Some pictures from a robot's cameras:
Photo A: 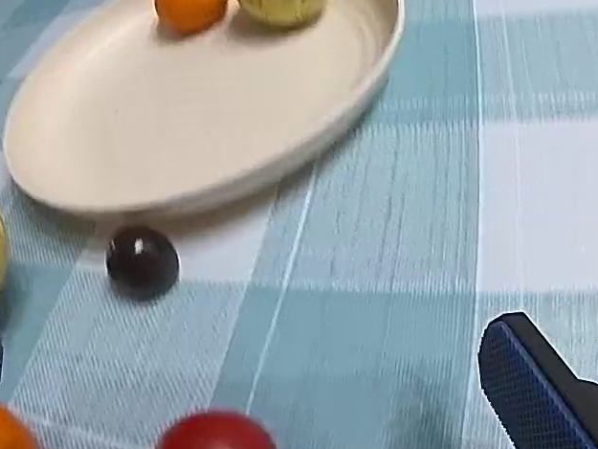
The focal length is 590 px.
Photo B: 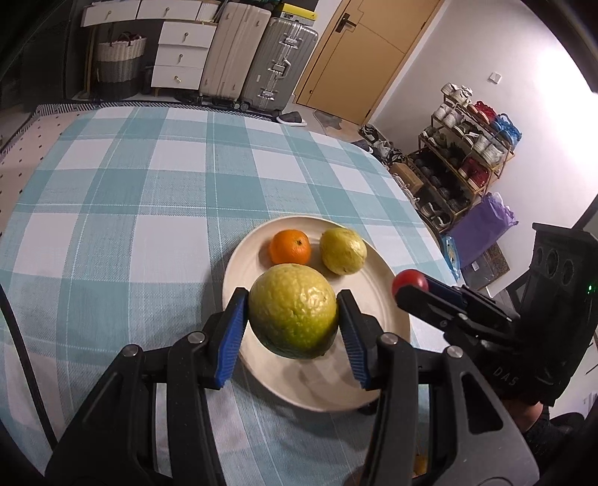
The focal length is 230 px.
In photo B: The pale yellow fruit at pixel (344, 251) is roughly 1.8 inches across.
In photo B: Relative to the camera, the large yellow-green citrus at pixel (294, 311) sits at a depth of 3.7 inches.
